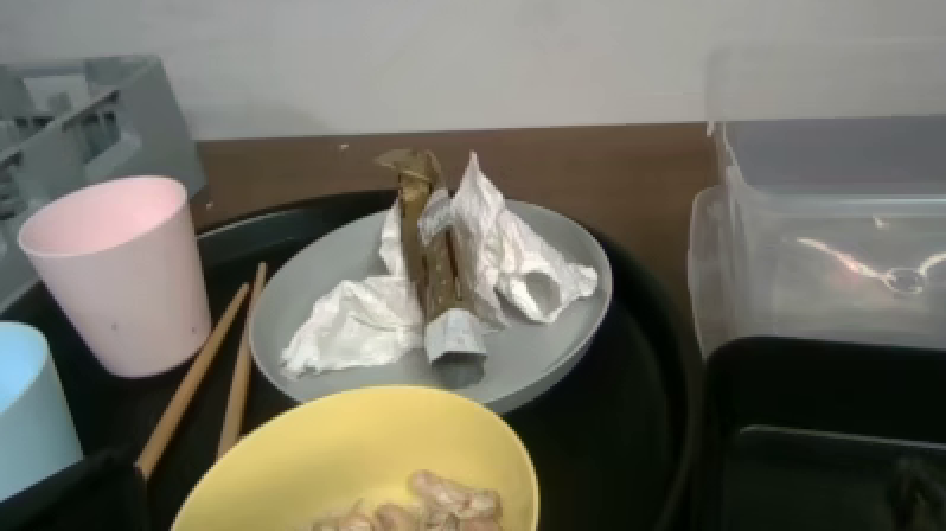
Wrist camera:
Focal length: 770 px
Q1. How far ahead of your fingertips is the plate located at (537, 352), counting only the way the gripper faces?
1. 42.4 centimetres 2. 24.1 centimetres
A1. 2

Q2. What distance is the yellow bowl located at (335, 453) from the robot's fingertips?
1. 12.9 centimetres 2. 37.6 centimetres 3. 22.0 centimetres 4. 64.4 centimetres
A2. 3

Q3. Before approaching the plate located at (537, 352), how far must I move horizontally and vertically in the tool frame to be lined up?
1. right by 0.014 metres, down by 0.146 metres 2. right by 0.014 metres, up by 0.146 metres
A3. 1

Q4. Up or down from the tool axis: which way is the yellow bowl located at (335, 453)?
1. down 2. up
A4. 1

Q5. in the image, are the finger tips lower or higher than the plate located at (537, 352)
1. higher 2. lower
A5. 2

